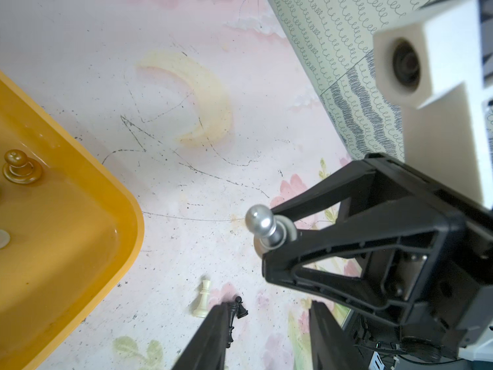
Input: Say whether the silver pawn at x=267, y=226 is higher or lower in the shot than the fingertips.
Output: Higher.
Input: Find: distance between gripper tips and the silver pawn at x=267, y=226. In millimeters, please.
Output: About 36 mm.
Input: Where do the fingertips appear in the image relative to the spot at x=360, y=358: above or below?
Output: Above.
